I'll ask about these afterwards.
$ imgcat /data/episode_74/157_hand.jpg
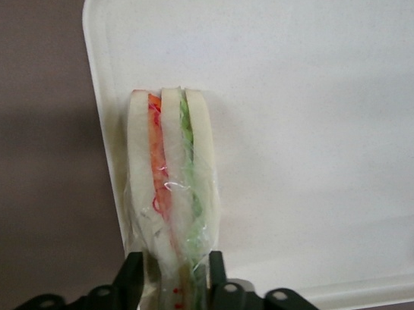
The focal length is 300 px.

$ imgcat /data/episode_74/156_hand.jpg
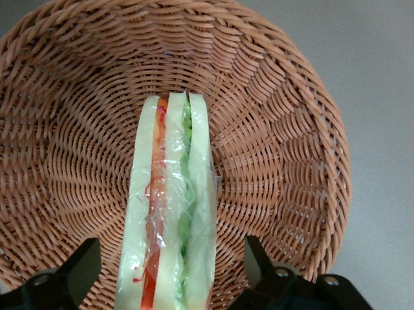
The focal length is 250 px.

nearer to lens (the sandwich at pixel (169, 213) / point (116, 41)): sandwich at pixel (169, 213)
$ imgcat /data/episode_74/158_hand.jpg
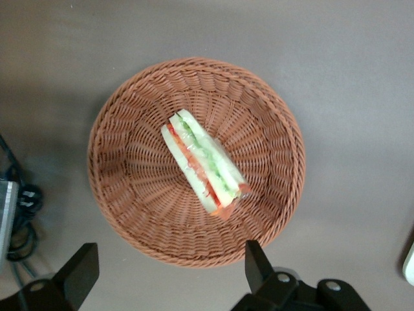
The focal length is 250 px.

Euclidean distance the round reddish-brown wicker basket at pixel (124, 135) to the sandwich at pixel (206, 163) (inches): 6
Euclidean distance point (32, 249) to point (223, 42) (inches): 18
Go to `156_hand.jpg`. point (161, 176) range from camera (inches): 6
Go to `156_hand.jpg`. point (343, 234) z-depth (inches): 7
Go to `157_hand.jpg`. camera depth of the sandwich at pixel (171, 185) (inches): 6
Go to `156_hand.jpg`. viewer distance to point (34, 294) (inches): 4
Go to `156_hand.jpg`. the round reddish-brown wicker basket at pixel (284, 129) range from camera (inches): 8
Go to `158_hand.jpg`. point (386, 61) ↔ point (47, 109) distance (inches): 20
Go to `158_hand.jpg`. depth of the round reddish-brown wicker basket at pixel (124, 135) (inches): 14
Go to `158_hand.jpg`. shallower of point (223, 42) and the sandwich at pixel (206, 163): sandwich at pixel (206, 163)
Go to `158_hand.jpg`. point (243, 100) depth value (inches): 13
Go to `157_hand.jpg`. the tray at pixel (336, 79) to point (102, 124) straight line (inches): 7
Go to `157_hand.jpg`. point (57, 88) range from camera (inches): 8
